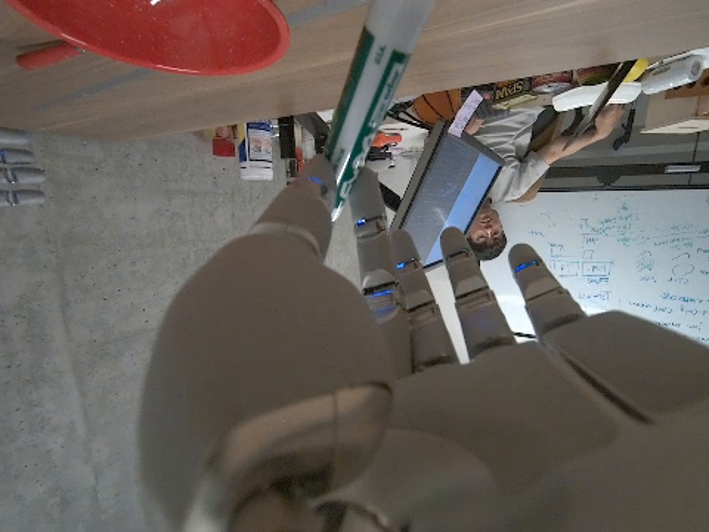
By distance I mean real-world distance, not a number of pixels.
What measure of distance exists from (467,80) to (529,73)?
0.259ft

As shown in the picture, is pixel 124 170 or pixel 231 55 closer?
pixel 231 55

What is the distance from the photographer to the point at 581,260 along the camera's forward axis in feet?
5.59

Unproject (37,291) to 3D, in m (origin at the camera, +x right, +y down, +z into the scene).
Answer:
(-0.759, 0.059, 0.795)

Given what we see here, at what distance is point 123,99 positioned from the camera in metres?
0.56

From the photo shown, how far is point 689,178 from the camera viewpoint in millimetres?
1493

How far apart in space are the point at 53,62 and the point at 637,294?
2166 millimetres

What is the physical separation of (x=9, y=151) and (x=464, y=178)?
2.657ft

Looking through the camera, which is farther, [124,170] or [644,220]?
[644,220]

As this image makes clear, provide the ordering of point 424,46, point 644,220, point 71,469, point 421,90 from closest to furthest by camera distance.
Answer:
point 424,46, point 421,90, point 71,469, point 644,220

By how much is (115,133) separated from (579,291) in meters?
2.04

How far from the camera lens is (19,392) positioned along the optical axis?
30.31 inches

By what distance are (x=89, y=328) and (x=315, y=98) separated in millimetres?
842

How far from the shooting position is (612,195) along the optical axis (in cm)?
161.1

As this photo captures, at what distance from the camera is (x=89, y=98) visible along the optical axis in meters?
0.55

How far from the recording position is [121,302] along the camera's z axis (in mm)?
958

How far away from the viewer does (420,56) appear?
0.40 metres

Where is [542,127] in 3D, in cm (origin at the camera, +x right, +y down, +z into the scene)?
(88.4, -59.1, 155.0)

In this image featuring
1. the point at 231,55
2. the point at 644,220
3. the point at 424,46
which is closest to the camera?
the point at 231,55

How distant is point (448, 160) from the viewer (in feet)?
2.32

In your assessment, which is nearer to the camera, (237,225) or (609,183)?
(237,225)

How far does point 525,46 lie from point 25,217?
1.04m

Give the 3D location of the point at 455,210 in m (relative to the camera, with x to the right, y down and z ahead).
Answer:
(0.280, -0.138, 0.905)
